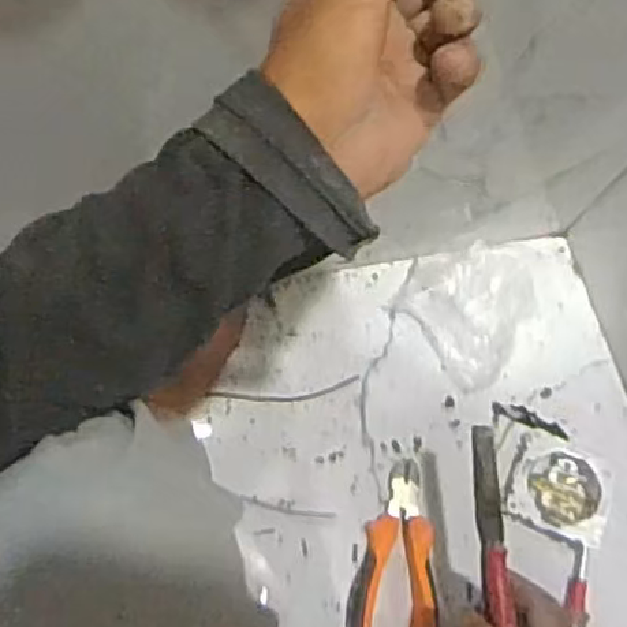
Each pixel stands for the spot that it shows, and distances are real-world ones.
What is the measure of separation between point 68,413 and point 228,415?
0.397m

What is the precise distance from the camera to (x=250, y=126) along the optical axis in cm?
32.0

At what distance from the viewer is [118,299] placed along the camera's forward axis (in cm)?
33.1

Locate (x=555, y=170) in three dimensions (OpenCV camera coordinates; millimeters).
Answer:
(185, -112, 673)

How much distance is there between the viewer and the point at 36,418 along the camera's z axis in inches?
12.60

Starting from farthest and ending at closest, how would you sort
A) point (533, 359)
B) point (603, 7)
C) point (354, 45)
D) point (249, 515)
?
1. point (533, 359)
2. point (249, 515)
3. point (603, 7)
4. point (354, 45)

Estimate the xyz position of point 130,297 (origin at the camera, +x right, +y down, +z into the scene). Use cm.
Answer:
(-7.3, -0.6, 33.2)

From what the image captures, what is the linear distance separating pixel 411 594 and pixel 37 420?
441 mm

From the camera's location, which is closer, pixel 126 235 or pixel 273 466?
pixel 126 235

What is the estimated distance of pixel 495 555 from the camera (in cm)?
56.1

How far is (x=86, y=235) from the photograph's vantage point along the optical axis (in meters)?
0.331

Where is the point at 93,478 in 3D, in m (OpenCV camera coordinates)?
(-0.070, 0.053, 0.271)

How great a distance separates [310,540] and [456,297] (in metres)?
0.234

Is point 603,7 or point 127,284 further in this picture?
point 603,7

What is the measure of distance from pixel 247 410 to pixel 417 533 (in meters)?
0.163

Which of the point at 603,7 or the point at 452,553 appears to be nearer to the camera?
the point at 603,7

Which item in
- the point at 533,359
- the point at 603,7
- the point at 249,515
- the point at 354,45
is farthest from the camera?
the point at 533,359

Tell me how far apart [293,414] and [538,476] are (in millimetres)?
202

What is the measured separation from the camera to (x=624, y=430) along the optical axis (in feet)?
2.482

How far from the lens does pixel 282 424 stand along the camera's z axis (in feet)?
2.379

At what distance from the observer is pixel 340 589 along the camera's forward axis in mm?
688

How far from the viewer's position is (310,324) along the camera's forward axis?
2.478ft

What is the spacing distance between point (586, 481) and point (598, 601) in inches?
3.77
